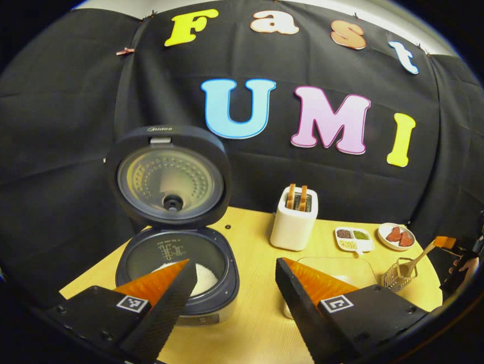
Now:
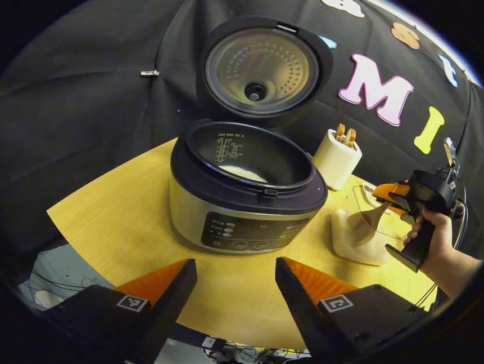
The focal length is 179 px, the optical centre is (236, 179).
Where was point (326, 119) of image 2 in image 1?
[286, 172]
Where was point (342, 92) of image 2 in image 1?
[294, 139]
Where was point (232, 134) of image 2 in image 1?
[169, 240]
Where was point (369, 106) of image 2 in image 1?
[327, 143]
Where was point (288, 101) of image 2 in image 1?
[205, 202]
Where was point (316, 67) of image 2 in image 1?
[213, 168]
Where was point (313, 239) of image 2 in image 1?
[266, 312]
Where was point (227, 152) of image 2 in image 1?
[172, 252]
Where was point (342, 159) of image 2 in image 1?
[296, 224]
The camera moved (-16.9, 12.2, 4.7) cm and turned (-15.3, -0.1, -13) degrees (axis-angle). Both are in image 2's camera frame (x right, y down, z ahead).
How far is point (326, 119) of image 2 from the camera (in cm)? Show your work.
Match in image 1: (286, 172)
Lens distortion: too large to triangulate
Estimated depth ≈ 69.8 cm
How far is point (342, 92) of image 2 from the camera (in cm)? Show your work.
Match in image 1: (294, 139)
Lens distortion: too large to triangulate
Estimated depth ≈ 61.0 cm
